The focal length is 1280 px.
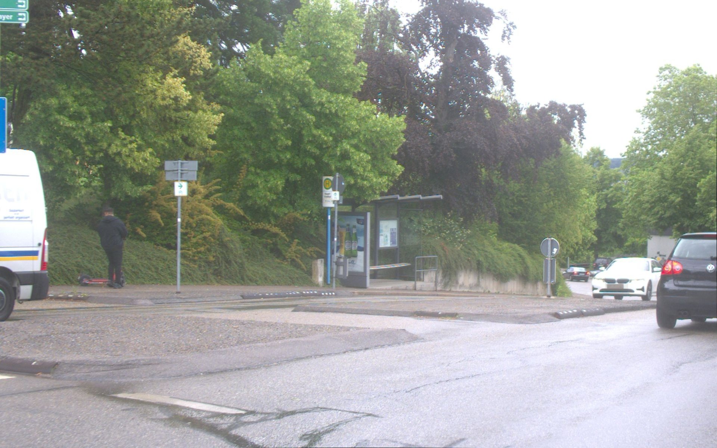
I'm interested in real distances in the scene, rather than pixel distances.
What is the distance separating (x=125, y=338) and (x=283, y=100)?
75.4ft

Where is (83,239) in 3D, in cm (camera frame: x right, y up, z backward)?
(-647, -48, -3036)

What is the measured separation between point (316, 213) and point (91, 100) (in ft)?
30.9

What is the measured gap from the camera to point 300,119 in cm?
3776

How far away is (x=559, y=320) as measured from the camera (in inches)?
800

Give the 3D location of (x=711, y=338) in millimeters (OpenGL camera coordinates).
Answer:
(4934, -1633, -17747)

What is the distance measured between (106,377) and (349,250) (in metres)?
28.6

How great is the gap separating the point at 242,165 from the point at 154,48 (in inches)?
348

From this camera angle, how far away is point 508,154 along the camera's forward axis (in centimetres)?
4836

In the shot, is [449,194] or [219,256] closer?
[219,256]

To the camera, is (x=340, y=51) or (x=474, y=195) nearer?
(x=340, y=51)

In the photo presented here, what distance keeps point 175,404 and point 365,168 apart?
27.6 metres

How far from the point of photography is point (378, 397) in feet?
34.3

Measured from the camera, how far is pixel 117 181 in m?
32.8

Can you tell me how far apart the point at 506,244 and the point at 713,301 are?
33.1 meters

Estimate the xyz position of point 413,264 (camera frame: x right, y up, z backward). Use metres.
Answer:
(1.94, -1.50, -43.25)

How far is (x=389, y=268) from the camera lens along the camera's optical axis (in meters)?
42.6

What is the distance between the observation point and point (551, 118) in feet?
164

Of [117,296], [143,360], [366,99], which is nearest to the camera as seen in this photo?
[143,360]

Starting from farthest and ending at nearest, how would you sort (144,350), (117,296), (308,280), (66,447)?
1. (308,280)
2. (117,296)
3. (144,350)
4. (66,447)

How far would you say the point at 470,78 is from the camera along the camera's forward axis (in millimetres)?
46998

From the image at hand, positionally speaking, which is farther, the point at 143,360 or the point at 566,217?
the point at 566,217

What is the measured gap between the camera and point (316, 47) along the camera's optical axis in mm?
39023
